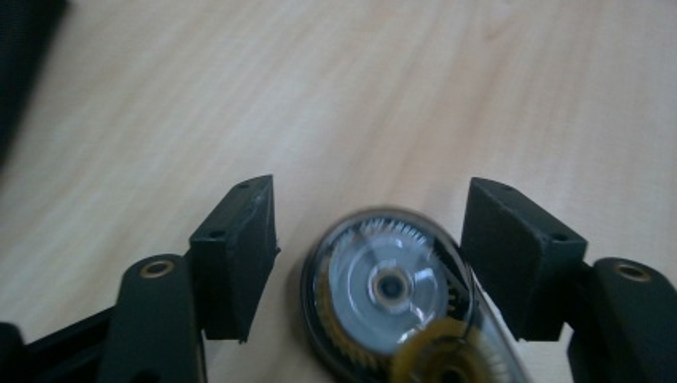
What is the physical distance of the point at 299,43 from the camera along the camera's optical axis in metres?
0.15

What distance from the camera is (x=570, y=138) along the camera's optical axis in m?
0.14

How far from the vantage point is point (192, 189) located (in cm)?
12.1

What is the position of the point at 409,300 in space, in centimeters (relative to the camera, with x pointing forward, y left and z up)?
(8.4, -1.7, -2.7)

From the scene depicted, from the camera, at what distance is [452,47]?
15.9 centimetres

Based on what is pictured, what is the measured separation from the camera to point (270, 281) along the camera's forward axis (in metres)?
0.11

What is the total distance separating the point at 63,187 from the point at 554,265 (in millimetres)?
148

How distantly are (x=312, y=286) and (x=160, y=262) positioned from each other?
35 millimetres

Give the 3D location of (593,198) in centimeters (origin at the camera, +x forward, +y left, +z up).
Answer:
(12.8, -9.4, -0.2)

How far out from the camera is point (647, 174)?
133mm

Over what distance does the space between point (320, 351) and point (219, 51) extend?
129mm

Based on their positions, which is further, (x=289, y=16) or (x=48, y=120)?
(x=289, y=16)

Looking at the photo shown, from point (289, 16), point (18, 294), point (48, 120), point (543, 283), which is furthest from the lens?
point (289, 16)

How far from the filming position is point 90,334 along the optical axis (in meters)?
0.06

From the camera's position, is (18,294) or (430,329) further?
(18,294)

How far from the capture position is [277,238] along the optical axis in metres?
0.12

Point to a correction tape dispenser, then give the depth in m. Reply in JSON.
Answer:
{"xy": [399, 300], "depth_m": 0.084}

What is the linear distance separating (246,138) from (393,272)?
78 mm
